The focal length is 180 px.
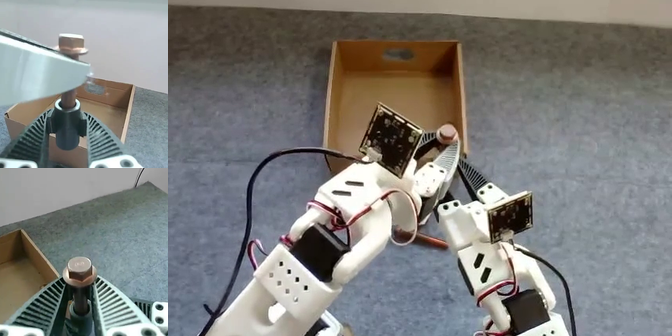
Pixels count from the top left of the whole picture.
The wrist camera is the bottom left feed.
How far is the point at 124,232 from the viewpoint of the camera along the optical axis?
1.566ft

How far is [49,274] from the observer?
0.976 feet

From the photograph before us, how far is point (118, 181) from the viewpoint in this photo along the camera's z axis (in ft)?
1.995

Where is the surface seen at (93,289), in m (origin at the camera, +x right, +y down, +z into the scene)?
(0.006, 0.023, 0.107)

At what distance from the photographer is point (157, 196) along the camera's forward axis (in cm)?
64.4

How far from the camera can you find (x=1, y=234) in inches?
17.38

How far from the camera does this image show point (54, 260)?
0.389 meters

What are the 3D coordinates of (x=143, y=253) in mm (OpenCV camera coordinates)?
(142, 4, 422)

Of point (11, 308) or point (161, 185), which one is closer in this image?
point (11, 308)

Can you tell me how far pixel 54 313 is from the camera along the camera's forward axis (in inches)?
3.55

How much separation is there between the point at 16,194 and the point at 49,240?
0.439 ft

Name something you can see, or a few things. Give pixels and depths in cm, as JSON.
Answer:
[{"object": "copper-coloured flange bolt", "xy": [79, 270], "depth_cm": 10.9}]

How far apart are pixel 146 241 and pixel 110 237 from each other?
0.092 metres

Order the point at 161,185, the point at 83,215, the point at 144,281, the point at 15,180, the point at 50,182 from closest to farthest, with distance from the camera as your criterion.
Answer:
the point at 144,281 → the point at 15,180 → the point at 50,182 → the point at 83,215 → the point at 161,185

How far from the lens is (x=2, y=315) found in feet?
0.978

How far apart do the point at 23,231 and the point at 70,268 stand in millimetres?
259

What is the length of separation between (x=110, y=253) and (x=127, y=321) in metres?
0.340

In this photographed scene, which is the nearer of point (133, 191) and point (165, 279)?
point (165, 279)
